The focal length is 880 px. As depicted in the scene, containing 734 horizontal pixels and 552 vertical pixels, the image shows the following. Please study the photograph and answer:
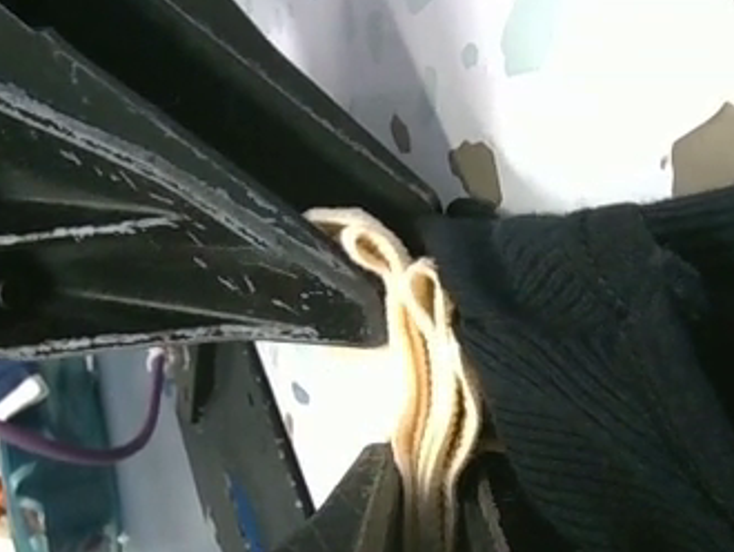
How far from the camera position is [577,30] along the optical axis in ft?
0.400

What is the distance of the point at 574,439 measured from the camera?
98 millimetres

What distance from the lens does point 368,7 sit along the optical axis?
189 mm

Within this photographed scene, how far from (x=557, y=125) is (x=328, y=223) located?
3.8 cm

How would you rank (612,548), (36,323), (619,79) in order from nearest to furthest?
1. (612,548)
2. (619,79)
3. (36,323)

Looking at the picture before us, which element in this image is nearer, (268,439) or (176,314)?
(176,314)

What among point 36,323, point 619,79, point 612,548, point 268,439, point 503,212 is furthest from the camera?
point 268,439

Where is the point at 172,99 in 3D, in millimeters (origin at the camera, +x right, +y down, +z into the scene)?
(-34, -31, 159)

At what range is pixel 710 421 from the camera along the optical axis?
0.283 feet

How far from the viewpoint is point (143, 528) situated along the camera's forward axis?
2.101ft

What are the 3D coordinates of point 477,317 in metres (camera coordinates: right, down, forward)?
(0.014, 0.005, 0.113)

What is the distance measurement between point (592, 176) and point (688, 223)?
2.4 cm

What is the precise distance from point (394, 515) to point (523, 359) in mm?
27

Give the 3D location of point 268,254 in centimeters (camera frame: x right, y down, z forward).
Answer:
(-1.5, -0.3, 13.7)

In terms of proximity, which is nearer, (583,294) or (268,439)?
(583,294)

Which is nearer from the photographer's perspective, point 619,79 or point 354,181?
point 619,79

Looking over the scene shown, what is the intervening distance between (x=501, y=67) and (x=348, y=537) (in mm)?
80

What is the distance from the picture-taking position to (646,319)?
0.094 m

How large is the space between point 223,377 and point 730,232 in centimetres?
27.3

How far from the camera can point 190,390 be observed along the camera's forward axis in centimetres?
36.6

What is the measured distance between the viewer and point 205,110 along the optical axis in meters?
0.157

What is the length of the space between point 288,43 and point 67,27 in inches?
3.47

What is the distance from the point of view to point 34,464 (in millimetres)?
774
